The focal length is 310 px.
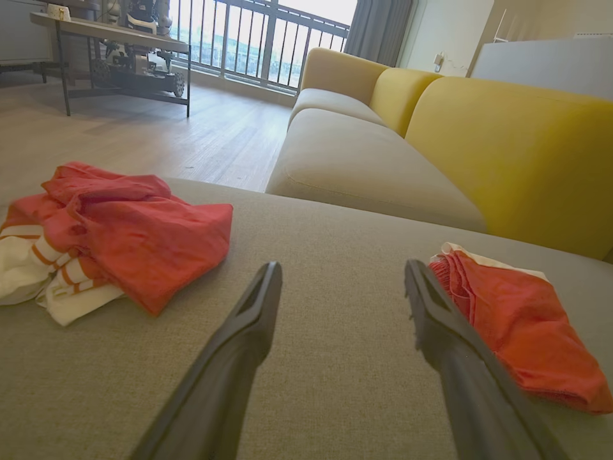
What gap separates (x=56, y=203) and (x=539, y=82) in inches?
61.35

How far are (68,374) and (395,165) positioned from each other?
897 mm

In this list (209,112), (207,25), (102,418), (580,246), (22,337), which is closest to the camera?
(102,418)

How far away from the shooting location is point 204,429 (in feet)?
0.20

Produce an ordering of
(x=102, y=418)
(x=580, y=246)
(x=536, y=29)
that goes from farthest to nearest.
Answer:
1. (x=536, y=29)
2. (x=580, y=246)
3. (x=102, y=418)

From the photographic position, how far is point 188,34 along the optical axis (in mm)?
3733

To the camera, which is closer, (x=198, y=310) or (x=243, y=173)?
(x=198, y=310)

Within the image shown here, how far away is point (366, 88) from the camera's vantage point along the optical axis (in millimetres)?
2785

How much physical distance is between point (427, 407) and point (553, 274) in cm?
38.0

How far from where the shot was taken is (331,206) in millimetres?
531

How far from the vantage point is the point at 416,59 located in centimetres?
275.3

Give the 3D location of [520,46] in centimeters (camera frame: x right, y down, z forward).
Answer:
(98.3, -85.4, 134.3)

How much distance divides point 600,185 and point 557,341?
0.65m

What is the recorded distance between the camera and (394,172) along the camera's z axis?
0.86 m

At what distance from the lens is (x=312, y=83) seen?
2.88 metres

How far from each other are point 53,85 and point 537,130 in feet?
9.73

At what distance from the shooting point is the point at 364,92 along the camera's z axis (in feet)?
9.19

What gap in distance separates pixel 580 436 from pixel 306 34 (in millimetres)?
4210

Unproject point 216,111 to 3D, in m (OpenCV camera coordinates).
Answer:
(-0.742, -0.987, 2.726)

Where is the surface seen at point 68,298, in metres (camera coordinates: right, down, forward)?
(-0.181, 0.052, 0.250)

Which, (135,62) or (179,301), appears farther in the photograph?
(135,62)

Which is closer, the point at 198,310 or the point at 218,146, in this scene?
the point at 198,310

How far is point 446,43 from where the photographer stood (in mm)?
2182
